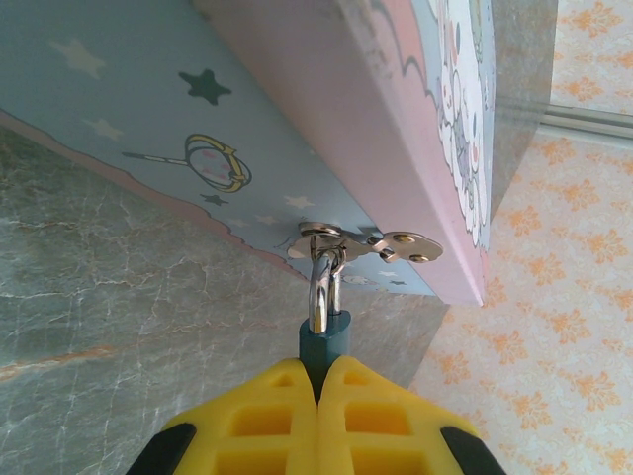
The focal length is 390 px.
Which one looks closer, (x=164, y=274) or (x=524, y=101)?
(x=164, y=274)

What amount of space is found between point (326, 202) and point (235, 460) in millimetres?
48

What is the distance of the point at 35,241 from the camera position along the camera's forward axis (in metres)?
0.128

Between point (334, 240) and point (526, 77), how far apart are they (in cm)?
52.0

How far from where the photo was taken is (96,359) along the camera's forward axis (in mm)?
162

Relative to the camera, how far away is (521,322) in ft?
2.081

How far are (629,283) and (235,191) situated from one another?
2.326 ft

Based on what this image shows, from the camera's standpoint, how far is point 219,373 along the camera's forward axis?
0.750 feet

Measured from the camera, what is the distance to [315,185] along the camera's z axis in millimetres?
74

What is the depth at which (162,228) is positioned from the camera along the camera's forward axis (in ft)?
0.539

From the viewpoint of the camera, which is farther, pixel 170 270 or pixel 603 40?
pixel 603 40

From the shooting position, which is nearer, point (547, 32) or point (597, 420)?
point (547, 32)

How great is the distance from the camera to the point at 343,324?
91mm

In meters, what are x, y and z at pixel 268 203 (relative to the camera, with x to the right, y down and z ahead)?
(-0.010, -0.008, 0.088)

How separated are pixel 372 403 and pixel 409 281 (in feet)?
0.216

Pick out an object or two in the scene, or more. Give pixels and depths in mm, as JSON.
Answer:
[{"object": "pale blue tin", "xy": [149, 119], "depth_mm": 68}, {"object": "teal padlock", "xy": [323, 341], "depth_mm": 86}]

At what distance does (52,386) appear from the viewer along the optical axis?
0.152m

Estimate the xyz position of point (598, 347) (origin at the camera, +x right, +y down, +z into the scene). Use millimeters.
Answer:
(430, 164, 577)
